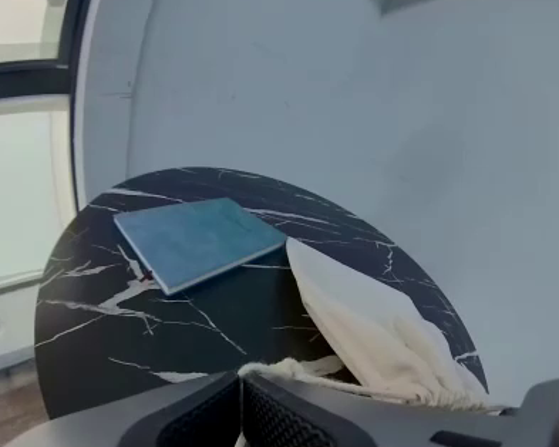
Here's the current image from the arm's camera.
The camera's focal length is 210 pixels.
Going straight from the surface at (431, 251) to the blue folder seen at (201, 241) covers ninety-four centimetres.
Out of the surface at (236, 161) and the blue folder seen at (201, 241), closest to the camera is the blue folder seen at (201, 241).
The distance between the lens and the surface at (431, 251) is eighty-four centimetres.
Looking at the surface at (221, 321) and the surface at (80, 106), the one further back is the surface at (80, 106).
